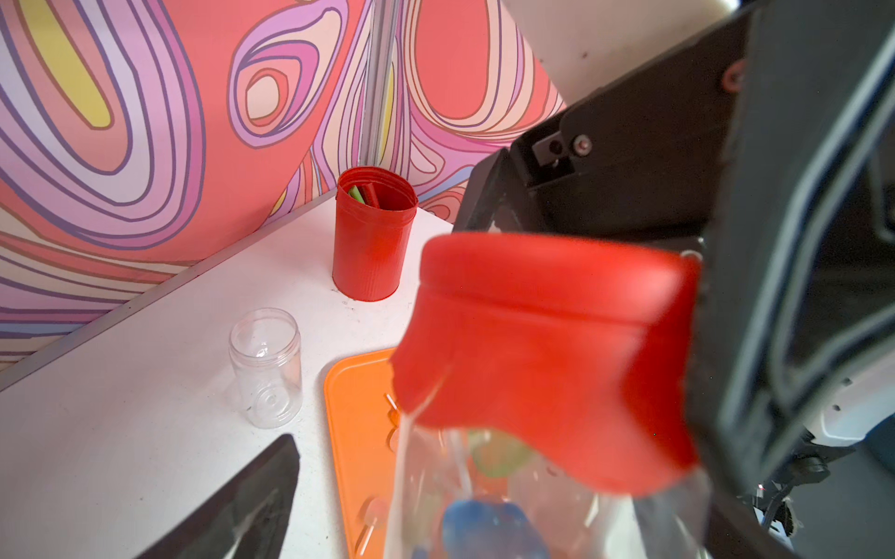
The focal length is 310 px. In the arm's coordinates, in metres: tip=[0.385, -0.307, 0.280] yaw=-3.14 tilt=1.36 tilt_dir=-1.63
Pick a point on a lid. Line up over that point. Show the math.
Lid: pixel (547, 357)
Where the gripper would land: (449, 451)
Gap right in the image ≈ -0.003 m
Gap up in the image ≈ -0.014 m, ignoring height (the point only appears above the landing spot because of the viewpoint)
Image right, in the arm's axes = (cos(yaw), sin(yaw)) = (cos(-3.14), sin(-3.14)) = (-1.000, -0.002)
Image up, in the arm's axes = (-sin(yaw), cos(yaw)) = (0.002, -1.000)
Move = gap right * image right + gap up * image up = -0.003 * (-1.000, -0.002) + (-0.014) * (0.002, -1.000) = (0.003, 0.014) m
New position = tip + move = (0.385, -0.307) + (0.003, 0.014) = (0.388, -0.293) m
Distance to move = sqrt(0.003^2 + 0.014^2) = 0.014 m
Lined up already (within 0.02 m)? 0.014 < 0.02, so yes
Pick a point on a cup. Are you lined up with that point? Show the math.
Cup: pixel (372, 241)
Where the gripper would land: (449, 451)
Gap right in the image ≈ -0.059 m
Gap up in the image ≈ 0.295 m
Image right, in the arm's axes = (cos(yaw), sin(yaw)) = (cos(-3.14), sin(-3.14)) = (-1.000, -0.002)
Image up, in the arm's axes = (-sin(yaw), cos(yaw)) = (0.002, -1.000)
Move = gap right * image right + gap up * image up = -0.059 * (-1.000, -0.002) + 0.295 * (0.002, -1.000) = (0.060, -0.295) m
New position = tip + move = (0.385, -0.307) + (0.060, -0.295) = (0.445, -0.602) m
Distance to move = sqrt(0.060^2 + (-0.295)^2) = 0.301 m
Lined up (within 0.02 m)? 0.301 >= 0.02, so no
